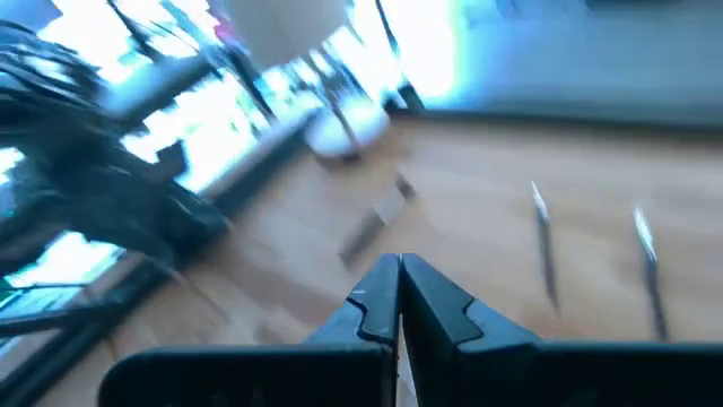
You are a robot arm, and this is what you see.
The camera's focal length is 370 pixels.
> Where along the depth axis is pixel (586, 219), counting from the camera? Answer in a sentence.
Relative to the camera, pixel (586, 219) sits at a depth of 359 millimetres.
> What's the straight distance from pixel (93, 152) over to pixel (591, 296)? Tell me briefly.
As the crow flies, pixel (93, 152) to pixel (591, 296) is 471 millimetres.
> How much greater is the camera distance to pixel (410, 154) than to pixel (591, 296)? Answer in a sentence.
From the viewpoint, pixel (410, 154) is farther than pixel (591, 296) by approximately 243 millimetres.
> Give me the range from the camera to pixel (435, 123). Tell me briefly.
The camera depth at pixel (435, 123) is 581 millimetres.
